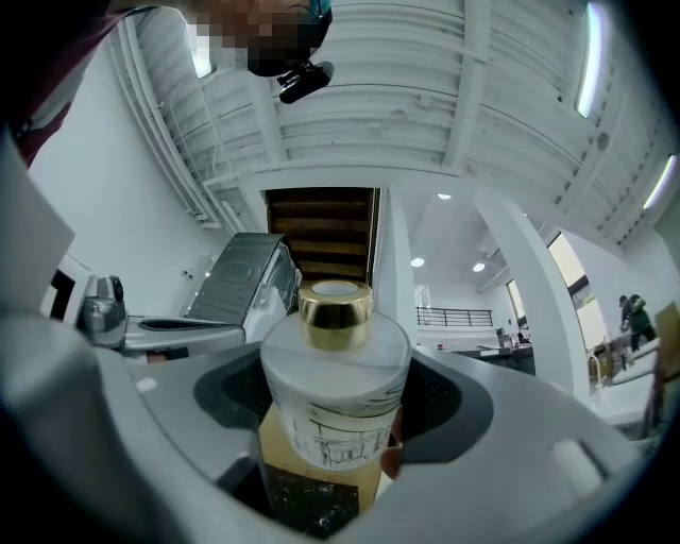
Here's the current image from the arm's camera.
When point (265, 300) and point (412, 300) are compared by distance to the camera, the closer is point (412, 300).
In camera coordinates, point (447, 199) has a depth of 3.48 m.
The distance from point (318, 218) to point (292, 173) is 0.60 m.
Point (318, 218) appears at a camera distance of 1.88 m.
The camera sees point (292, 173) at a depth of 1.40 m.
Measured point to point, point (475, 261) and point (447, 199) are 3.04 m apart.
